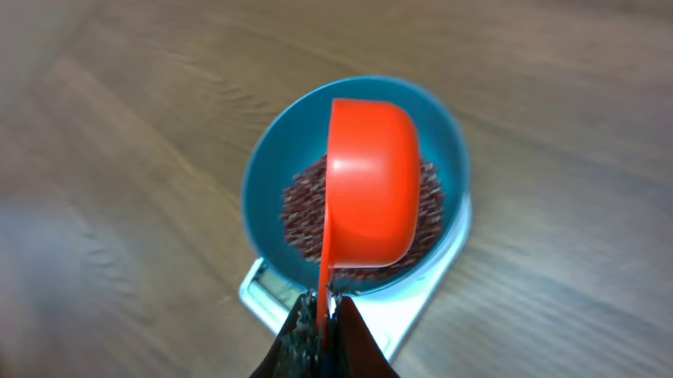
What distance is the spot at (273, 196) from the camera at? ~293 mm
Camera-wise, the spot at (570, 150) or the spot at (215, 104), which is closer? the spot at (570, 150)
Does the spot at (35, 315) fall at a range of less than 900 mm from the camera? yes
